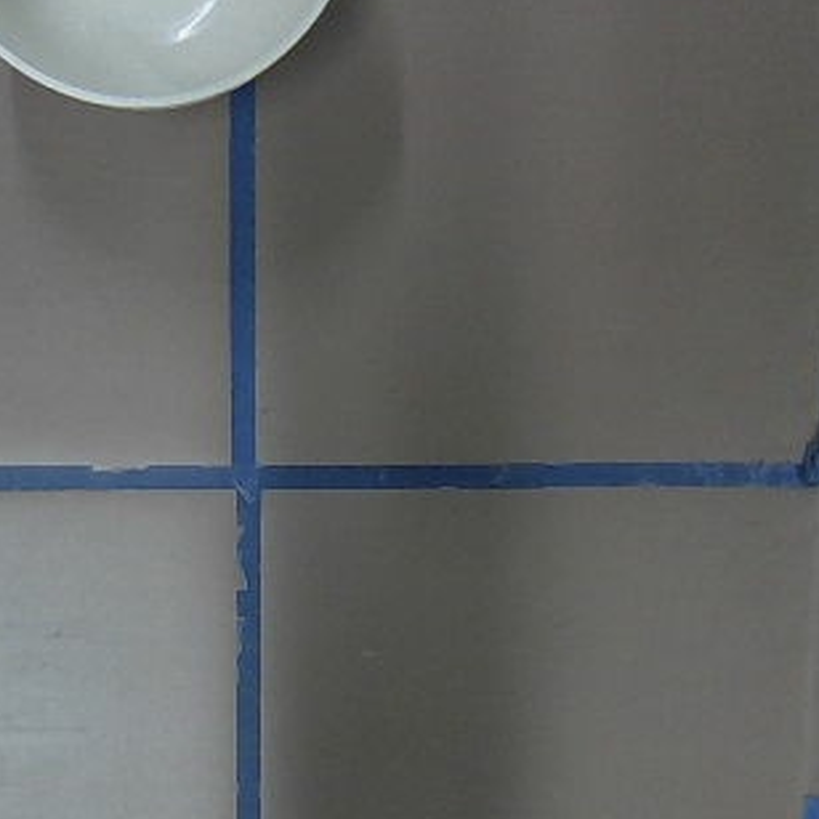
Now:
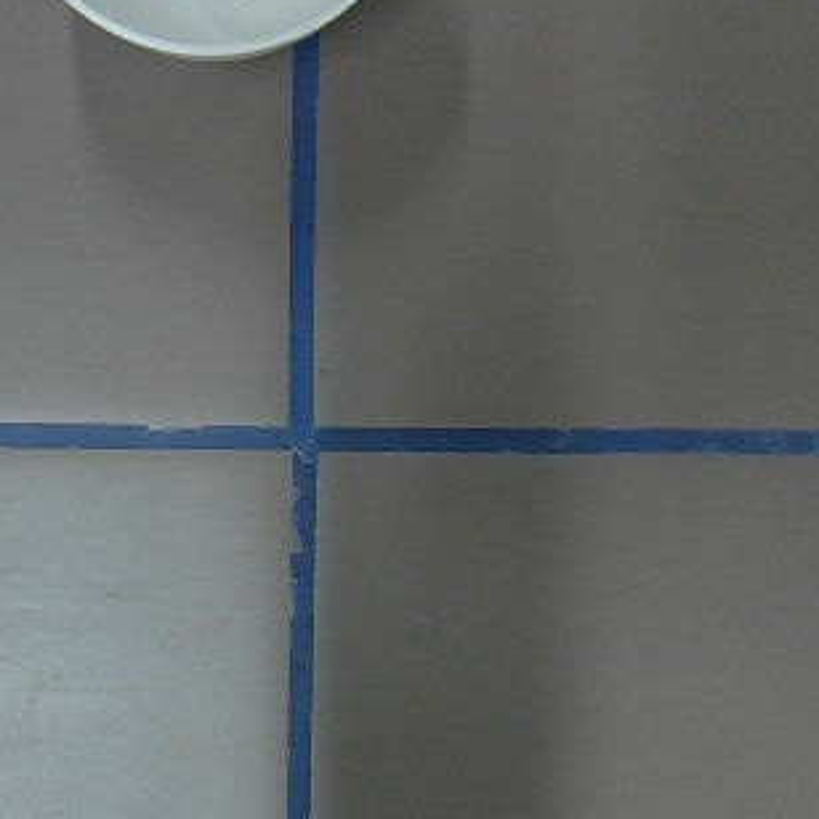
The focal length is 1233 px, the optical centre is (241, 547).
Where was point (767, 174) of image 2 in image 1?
[696, 212]
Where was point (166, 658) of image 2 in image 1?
[114, 696]
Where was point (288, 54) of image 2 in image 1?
[225, 103]
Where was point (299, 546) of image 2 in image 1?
[244, 583]
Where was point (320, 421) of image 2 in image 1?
[263, 460]
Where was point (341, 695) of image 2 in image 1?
[289, 730]
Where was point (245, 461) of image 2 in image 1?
[189, 500]
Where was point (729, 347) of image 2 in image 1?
[663, 381]
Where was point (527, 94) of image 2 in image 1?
[461, 137]
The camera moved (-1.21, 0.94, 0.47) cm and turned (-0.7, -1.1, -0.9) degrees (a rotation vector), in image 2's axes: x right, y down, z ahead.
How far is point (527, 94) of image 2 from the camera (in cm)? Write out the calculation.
Same point in image 1: (461, 137)
Lens distortion: small
Corrected for the turn = (461, 137) rotated by (0.7, 1.1, 0.9) degrees = (493, 122)
Disparity in x = 493 - 527 = -34 px
Pixels from centre = 493 - 241 = 252 px
Depth = (focal length × move right - pixels from centre × move ahead) / disparity = (1233 × (-1.21) - 252 × 0.47) / (-34) = (-1491.93 - 118.44) / (-34) = -1610.37 / (-34) = 47.4 cm
